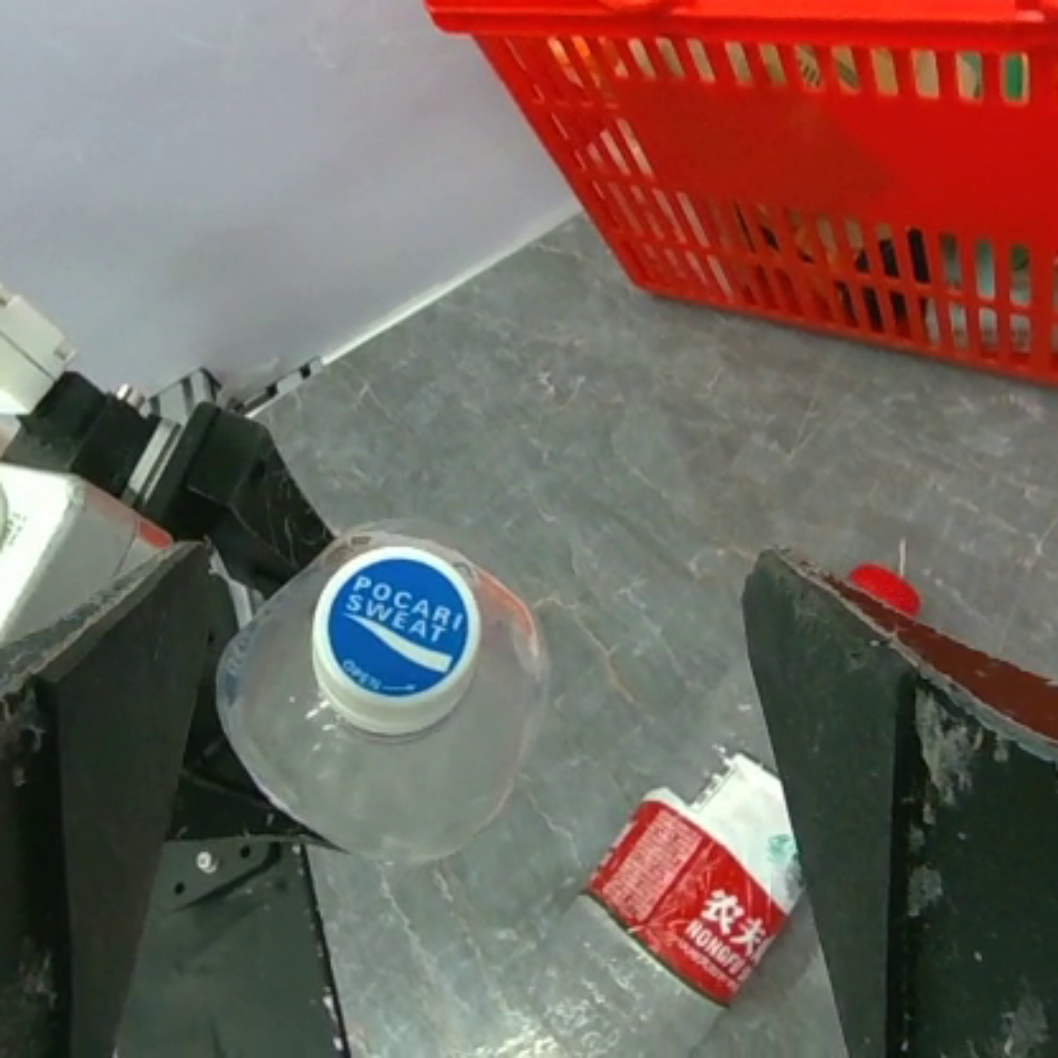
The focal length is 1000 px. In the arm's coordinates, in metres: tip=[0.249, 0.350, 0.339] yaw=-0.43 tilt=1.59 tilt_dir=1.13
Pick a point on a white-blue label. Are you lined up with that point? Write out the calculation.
White-blue label: pixel (400, 624)
Where the gripper would land if lowered straight down: (805, 1006)
Offset right in the picture ≈ -0.024 m
Offset up in the picture ≈ 0.009 m
Picture right, in the arm's axes = (cos(yaw), sin(yaw)) = (cos(-0.43), sin(-0.43)) = (0.909, -0.417)
Picture up, in the arm's axes = (-sin(yaw), cos(yaw)) = (0.417, 0.909)
Move = offset right × picture right + offset up × picture up = -0.024 × (0.909, -0.417) + 0.009 × (0.417, 0.909) = (-0.018, 0.018) m
Goal = tip + move = (0.249, 0.350) + (-0.018, 0.018) = (0.231, 0.368) m
Length of the move = √((-0.018)² + 0.018²) = 0.025 m
Lined up (within 0.02 m)? 0.025 ≥ 0.02, so no
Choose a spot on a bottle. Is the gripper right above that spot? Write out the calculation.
Bottle: pixel (693, 891)
Where the gripper would land if lowered straight down: (805, 1006)
Offset right in the picture ≈ -0.026 m
Offset up in the picture ≈ 0.031 m
Picture right, in the arm's axes = (cos(yaw), sin(yaw)) = (cos(-0.43), sin(-0.43)) = (0.909, -0.417)
Picture up, in the arm's axes = (-sin(yaw), cos(yaw)) = (0.417, 0.909)
Move = offset right × picture right + offset up × picture up = -0.026 × (0.909, -0.417) + 0.031 × (0.417, 0.909) = (-0.011, 0.039) m
Goal = tip + move = (0.249, 0.350) + (-0.011, 0.039) = (0.238, 0.389) m
Length of the move = √((-0.011)² + 0.039²) = 0.041 m
Lined up (within 0.02 m)? 0.041 ≥ 0.02, so no
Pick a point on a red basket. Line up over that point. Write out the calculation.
Red basket: pixel (998, 181)
Where the gripper would land if lowered straight down: (805, 1006)
Offset right in the picture ≈ 0.149 m
Offset up in the picture ≈ 0.243 m
Picture right, in the arm's axes = (cos(yaw), sin(yaw)) = (cos(-0.43), sin(-0.43)) = (0.909, -0.417)
Picture up, in the arm's axes = (-sin(yaw), cos(yaw)) = (0.417, 0.909)
Move = offset right × picture right + offset up × picture up = 0.149 × (0.909, -0.417) + 0.243 × (0.417, 0.909) = (0.237, 0.159) m
Goal = tip + move = (0.249, 0.350) + (0.237, 0.159) = (0.486, 0.509) m
Length of the move = √(0.237² + 0.159²) = 0.285 m
Lined up to begin with (within 0.02 m)? 0.285 ≥ 0.02, so no
